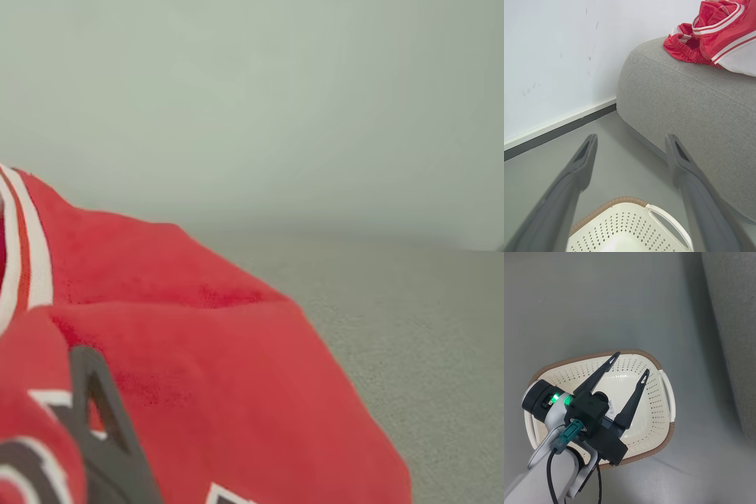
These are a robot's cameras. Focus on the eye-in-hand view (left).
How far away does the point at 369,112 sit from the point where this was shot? It's about 0.591 m away.
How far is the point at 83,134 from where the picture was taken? Depth: 0.452 m.
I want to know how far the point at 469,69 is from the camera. About 0.614 m.
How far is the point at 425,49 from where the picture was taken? The point at 425,49 sits about 0.568 m away.
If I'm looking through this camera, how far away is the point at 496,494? I'd say 0.339 m.
